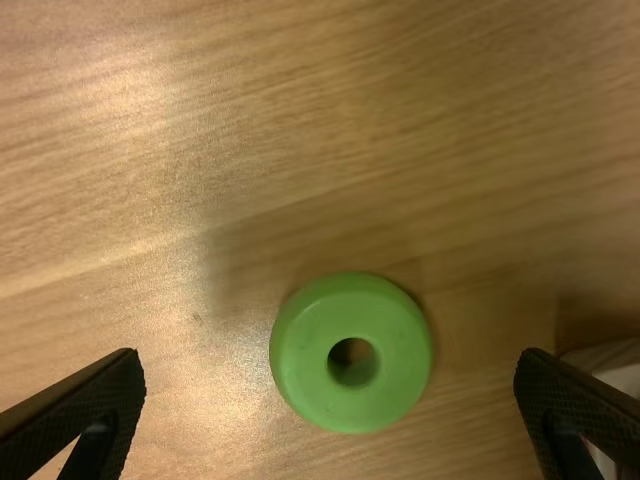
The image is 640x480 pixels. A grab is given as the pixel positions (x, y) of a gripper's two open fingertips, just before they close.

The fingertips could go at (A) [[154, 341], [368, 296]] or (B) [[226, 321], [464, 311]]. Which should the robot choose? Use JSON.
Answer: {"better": "B", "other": "finger_hits_object"}

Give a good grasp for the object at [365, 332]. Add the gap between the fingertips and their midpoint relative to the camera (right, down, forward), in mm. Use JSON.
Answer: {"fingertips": [[242, 365], [453, 320]], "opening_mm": 75, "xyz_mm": [8, 36, 136]}

